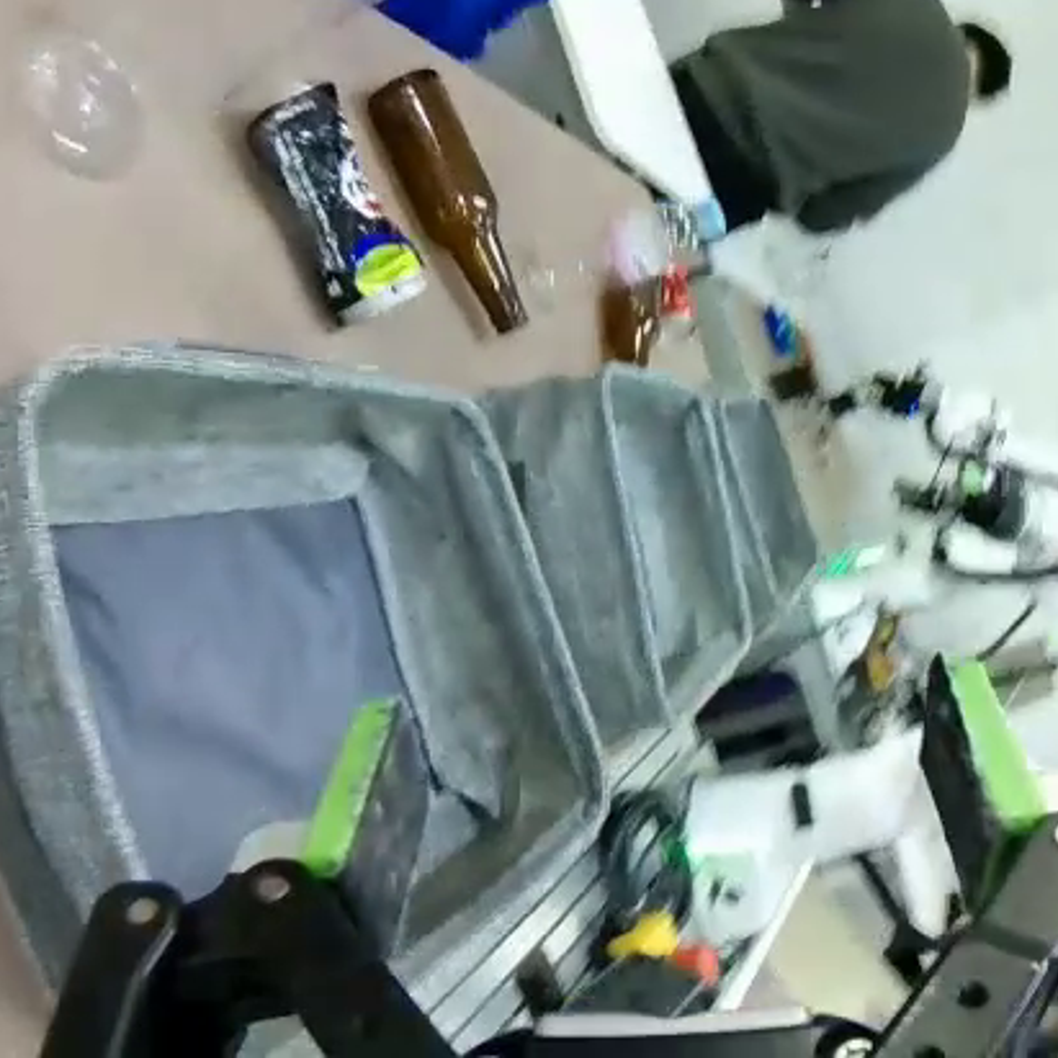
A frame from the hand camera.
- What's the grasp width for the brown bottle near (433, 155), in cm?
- Looks like 5.6cm.
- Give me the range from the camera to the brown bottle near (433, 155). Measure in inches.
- Looks like 23.6in.
